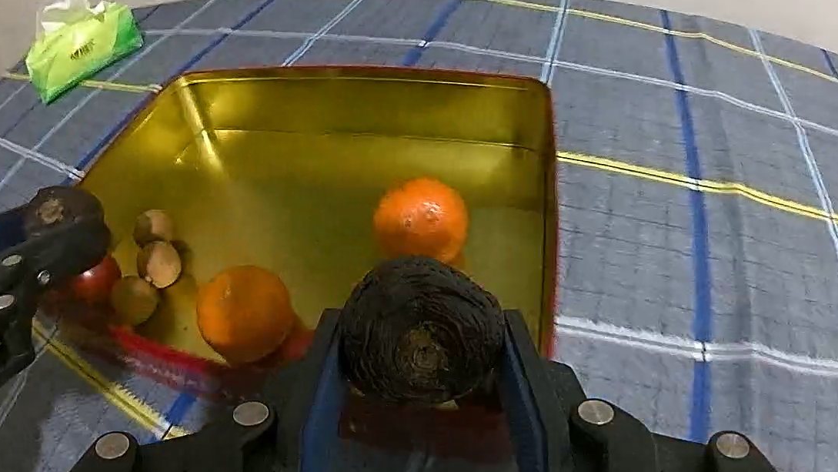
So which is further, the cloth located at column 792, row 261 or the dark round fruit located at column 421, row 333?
cloth
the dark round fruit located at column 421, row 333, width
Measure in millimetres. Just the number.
37
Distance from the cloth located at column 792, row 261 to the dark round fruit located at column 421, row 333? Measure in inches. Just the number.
8.8
